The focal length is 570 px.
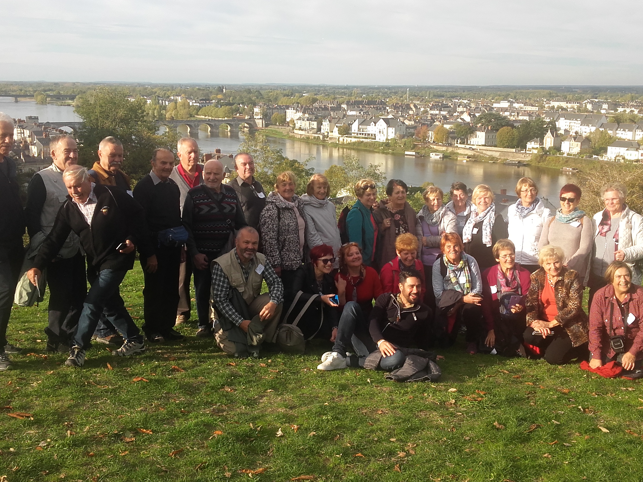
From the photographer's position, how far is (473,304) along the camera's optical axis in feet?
15.8

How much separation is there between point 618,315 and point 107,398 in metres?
3.70

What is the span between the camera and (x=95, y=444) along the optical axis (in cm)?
305

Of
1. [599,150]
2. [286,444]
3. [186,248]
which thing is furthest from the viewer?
[599,150]

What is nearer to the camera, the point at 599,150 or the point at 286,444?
the point at 286,444

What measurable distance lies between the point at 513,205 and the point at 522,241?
0.33 m

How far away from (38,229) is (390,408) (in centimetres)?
282

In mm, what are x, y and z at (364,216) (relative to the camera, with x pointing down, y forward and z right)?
(-221, 5217, 391)

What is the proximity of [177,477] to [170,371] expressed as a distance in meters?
1.38

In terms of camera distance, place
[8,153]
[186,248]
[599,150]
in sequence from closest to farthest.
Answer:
1. [8,153]
2. [186,248]
3. [599,150]

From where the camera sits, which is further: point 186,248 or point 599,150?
point 599,150

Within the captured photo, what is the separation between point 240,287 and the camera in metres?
4.47

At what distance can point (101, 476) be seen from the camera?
278cm

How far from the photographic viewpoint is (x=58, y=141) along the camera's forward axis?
4231mm

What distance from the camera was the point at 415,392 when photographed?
396 centimetres

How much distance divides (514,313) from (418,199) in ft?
92.0

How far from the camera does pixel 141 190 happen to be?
4671mm

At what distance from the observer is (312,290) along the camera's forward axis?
4.84m

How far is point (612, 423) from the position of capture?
360 cm

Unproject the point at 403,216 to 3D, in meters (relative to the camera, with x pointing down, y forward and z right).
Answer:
(-0.23, 5.35, 0.76)

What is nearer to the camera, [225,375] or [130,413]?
[130,413]

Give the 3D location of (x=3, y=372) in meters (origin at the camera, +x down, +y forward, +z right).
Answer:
(0.90, 3.86, -2.17)

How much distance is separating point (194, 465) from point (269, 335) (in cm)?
177
